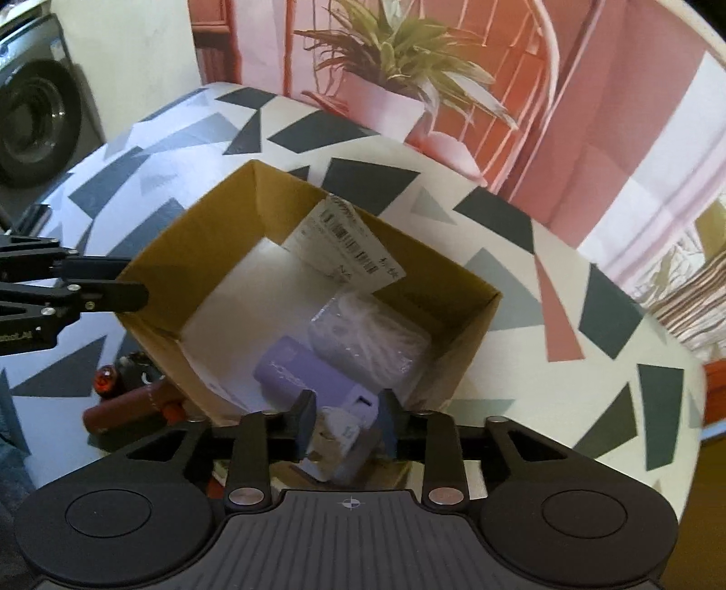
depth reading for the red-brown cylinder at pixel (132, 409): 22.3 centimetres
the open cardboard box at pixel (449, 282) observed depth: 20.6 centimetres
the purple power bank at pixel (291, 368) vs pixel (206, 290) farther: Pixel (206, 290)
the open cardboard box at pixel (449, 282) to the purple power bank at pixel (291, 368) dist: 12.0 centimetres
